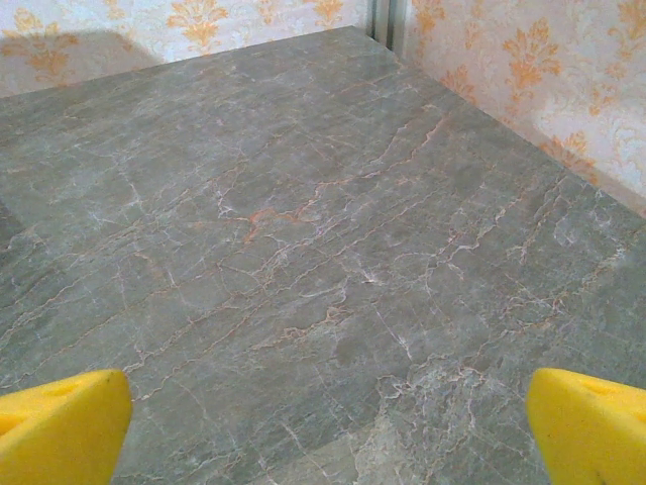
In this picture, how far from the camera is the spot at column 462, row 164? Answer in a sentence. That's 10.8 inches.
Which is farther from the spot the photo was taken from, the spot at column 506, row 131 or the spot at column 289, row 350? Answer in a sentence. That's the spot at column 506, row 131.
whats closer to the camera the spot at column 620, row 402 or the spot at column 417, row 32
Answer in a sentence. The spot at column 620, row 402 is closer to the camera.
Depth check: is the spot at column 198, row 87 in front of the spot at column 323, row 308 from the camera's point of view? No.
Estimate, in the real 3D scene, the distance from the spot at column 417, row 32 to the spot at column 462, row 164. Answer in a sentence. That's roughly 9.4 inches.
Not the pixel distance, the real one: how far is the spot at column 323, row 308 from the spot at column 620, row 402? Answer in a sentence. I'd say 5.3 inches.
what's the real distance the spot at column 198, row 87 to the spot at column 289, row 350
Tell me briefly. Roughly 11.1 inches.
